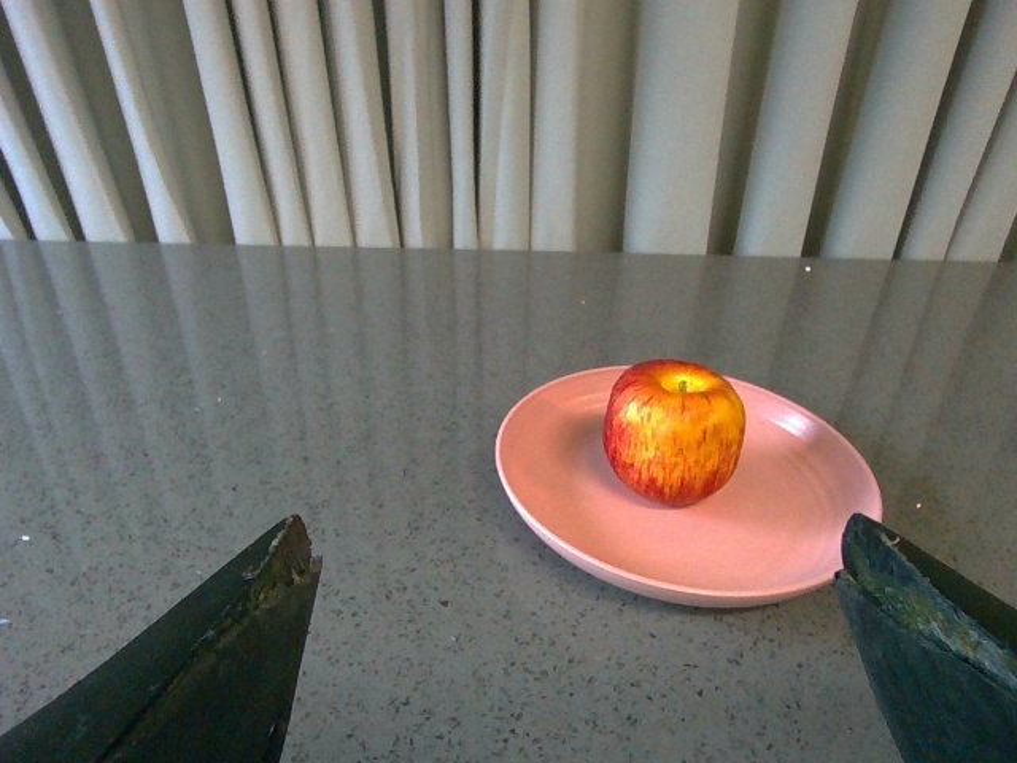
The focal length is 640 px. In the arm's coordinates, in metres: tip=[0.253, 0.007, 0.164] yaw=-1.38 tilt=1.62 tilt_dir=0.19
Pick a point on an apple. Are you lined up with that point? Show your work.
Apple: at (676, 414)
Going straight down, the gripper lands: below the picture
Offset right in the picture ≈ 0.076 m
Offset up in the picture ≈ 0.182 m
Picture right, in the arm's axes = (cos(yaw), sin(yaw)) = (cos(-1.38), sin(-1.38)) = (0.190, -0.982)
Picture up, in the arm's axes = (-sin(yaw), cos(yaw)) = (0.982, 0.190)
Move = offset right * picture right + offset up * picture up = 0.076 * (0.190, -0.982) + 0.182 * (0.982, 0.190) = (0.193, -0.040) m
Target = tip + move = (0.253, 0.007) + (0.193, -0.040) = (0.446, -0.033) m
Distance to move = sqrt(0.193^2 + (-0.040)^2) = 0.197 m
Lined up (within 0.02 m)? 0.197 >= 0.02, so no
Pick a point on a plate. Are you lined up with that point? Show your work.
Plate: at (757, 544)
Going straight down, the gripper lands: below the picture
Offset right in the picture ≈ 0.121 m
Offset up in the picture ≈ 0.160 m
Picture right, in the arm's axes = (cos(yaw), sin(yaw)) = (cos(-1.38), sin(-1.38)) = (0.190, -0.982)
Picture up, in the arm's axes = (-sin(yaw), cos(yaw)) = (0.982, 0.190)
Move = offset right * picture right + offset up * picture up = 0.121 * (0.190, -0.982) + 0.160 * (0.982, 0.190) = (0.180, -0.088) m
Target = tip + move = (0.253, 0.007) + (0.180, -0.088) = (0.433, -0.081) m
Distance to move = sqrt(0.180^2 + (-0.088)^2) = 0.200 m
Lined up (within 0.02 m)? 0.200 >= 0.02, so no
